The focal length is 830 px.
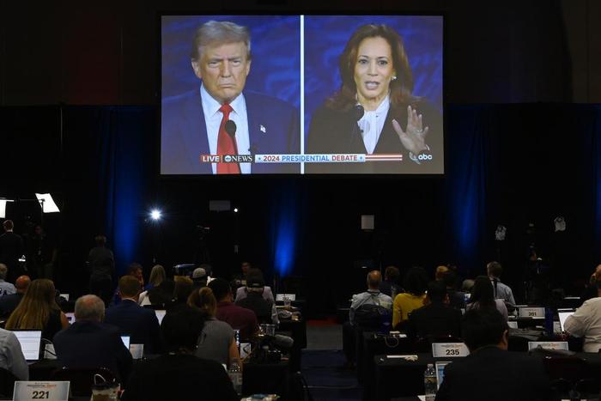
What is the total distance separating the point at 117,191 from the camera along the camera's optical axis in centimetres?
1475

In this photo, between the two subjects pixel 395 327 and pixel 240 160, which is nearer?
pixel 395 327

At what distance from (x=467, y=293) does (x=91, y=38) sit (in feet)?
29.9

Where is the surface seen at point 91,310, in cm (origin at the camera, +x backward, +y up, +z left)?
(-469, -62, 118)

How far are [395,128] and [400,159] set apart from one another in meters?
0.49

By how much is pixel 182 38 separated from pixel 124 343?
8.61 m

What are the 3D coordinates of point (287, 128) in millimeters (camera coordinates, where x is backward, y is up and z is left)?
(-12984, 1129, 208)

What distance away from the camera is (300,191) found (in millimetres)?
14688

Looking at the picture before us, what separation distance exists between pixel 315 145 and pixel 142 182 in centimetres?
364

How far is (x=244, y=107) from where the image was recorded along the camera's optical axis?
1306 centimetres

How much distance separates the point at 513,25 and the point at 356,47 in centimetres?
350

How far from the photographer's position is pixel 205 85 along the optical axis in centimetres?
1309

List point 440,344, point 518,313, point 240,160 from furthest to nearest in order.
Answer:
point 240,160 → point 518,313 → point 440,344

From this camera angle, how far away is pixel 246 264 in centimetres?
1215

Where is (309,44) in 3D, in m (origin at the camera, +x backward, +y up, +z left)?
(-13.09, 2.47, -0.14)

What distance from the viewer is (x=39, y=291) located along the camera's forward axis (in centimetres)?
580

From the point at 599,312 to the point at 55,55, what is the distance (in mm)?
11949

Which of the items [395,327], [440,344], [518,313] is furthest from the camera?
[518,313]

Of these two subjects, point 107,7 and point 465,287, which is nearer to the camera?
point 465,287

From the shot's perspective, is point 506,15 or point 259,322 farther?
point 506,15

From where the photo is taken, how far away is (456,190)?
1459 centimetres

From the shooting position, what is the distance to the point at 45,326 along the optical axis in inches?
229

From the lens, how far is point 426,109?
42.5 feet
